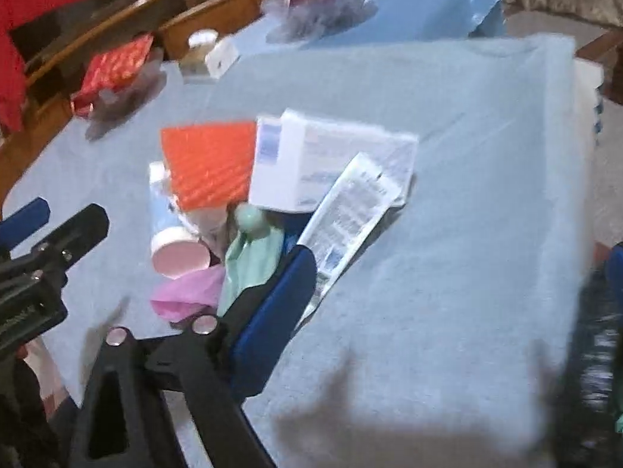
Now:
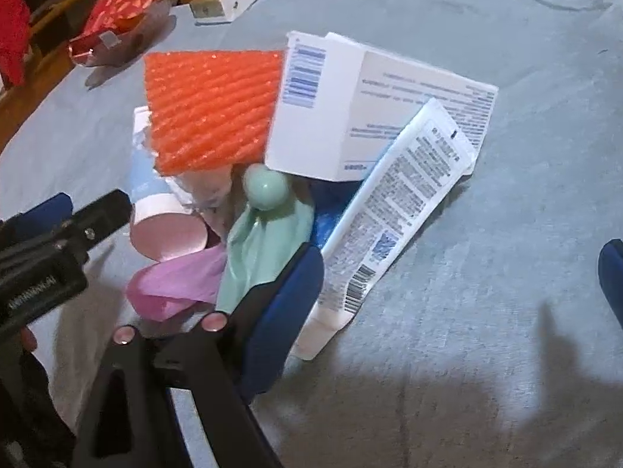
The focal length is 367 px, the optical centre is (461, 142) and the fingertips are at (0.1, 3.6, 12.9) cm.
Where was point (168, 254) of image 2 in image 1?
[182, 271]
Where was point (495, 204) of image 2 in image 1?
[421, 225]
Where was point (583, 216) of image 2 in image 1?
[487, 231]
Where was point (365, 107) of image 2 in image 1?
[310, 162]
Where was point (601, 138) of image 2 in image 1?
[510, 168]
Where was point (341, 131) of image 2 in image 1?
[295, 179]
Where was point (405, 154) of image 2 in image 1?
[343, 191]
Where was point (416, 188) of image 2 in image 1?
[354, 216]
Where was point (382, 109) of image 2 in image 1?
[322, 162]
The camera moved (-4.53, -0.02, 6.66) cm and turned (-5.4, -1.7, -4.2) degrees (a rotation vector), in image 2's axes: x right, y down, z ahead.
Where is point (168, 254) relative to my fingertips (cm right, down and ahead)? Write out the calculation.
Match in image 1: (182, 271)
Lens distortion: too large to triangulate
Estimated depth ≈ 15.3 cm
Right of the camera ≈ -16.8 cm
Down from the camera ≈ 6.5 cm
Offset = (right, down, depth) - fingertips = (-16.8, 6.5, 15.3) - (0.1, 3.6, 12.9) = (-16.9, 2.9, 2.4) cm
Between the fingers? no
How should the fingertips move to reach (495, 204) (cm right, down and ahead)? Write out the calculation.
Match in image 1: (421, 225)
Lens distortion: small
Corrected for the turn = (421, 225) rotated by (5.4, 1.7, 4.2) degrees = (428, 186)
Shift in x = 428 - 495 = -67 px
Pixels from centre = 428 - 461 = -33 px
Depth = (focal length × move right - pixels from centre × move ahead) / shift = (367 × (-4.53) - (-33) × 6.66) / (-67) = (-1662.51 - (-219.78)) / (-67) = -1442.73 / (-67) = 21.5 cm
Right of the camera = (x - centre x) × depth / focal length = (495 - 461) × 21.5 / 367 = 2.0 cm
Down from the camera = (y - centre y) × depth / focal length = (204 - 142) × 21.5 / 367 = 3.6 cm
Offset = (right, down, depth) - fingertips = (2.0, 3.6, 21.5) - (0.1, 3.6, 12.9) = (1.9, 0.0, 8.6) cm
Between the fingers? no
